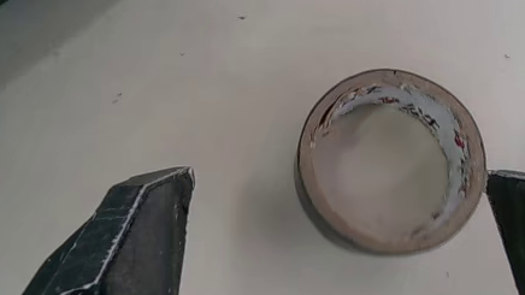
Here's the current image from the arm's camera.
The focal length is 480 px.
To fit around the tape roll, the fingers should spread 0.05 metres.
